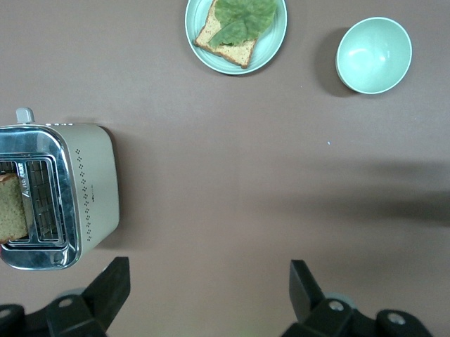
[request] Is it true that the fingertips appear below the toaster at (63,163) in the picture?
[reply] yes
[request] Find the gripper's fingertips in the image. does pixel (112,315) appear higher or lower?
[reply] lower
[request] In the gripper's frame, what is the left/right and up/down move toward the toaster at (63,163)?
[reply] left: 253mm; up: 52mm
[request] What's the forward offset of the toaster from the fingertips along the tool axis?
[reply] approximately 276mm
